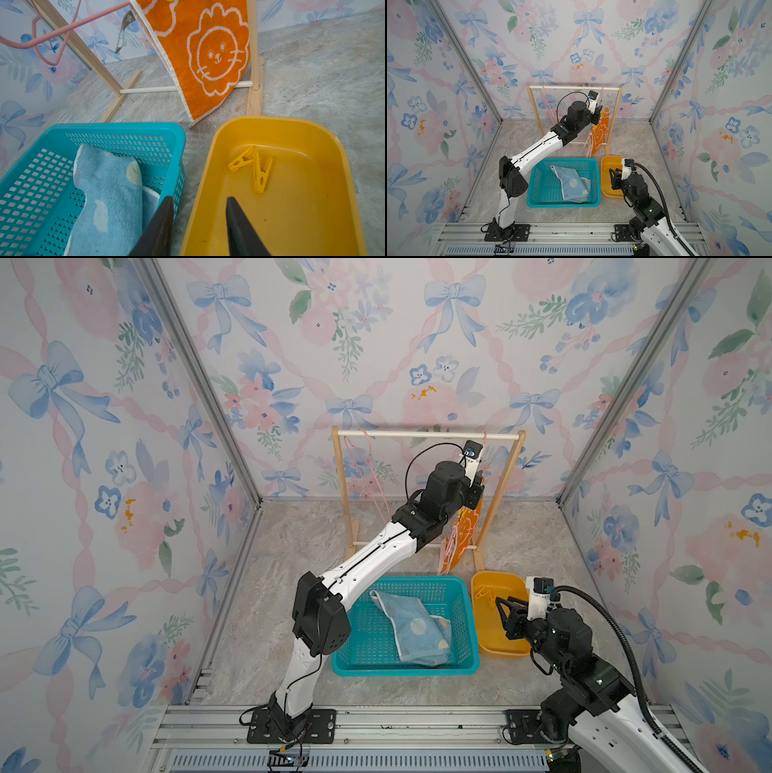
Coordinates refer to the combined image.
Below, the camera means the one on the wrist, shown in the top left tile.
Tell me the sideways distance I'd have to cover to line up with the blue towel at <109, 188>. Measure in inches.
6in to the left.
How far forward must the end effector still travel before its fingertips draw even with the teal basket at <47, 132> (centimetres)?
23cm.
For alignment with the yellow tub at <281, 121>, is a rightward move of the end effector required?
Yes.
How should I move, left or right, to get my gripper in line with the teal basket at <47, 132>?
Left.
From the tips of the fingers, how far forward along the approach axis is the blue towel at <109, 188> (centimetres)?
12cm.
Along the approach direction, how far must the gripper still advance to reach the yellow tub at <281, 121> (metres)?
0.15m.
